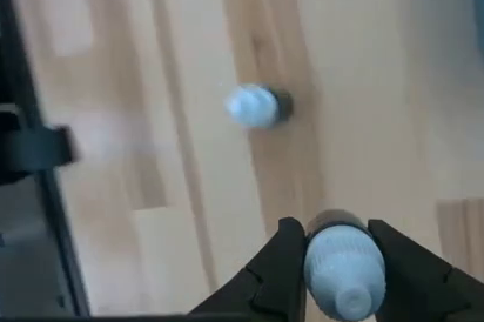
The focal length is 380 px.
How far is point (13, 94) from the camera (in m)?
0.253
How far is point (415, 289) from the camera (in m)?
0.069
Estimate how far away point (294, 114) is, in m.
0.199
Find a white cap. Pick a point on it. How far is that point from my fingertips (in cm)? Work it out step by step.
Where the fingertips would meet: at (335, 233), depth ≈ 10.9 cm
White cap: at (345, 267), depth ≈ 7.7 cm
Forward = object depth − fingertip depth = 7.7 − 10.9 = -3.2 cm
Right of the fingertips ≈ -0.1 cm
Down from the fingertips ≈ 0.1 cm
Distance = √(forward² + right² + down²) = √((-3.2)² + (-0.1)² + 0.1²) = 3.2 cm
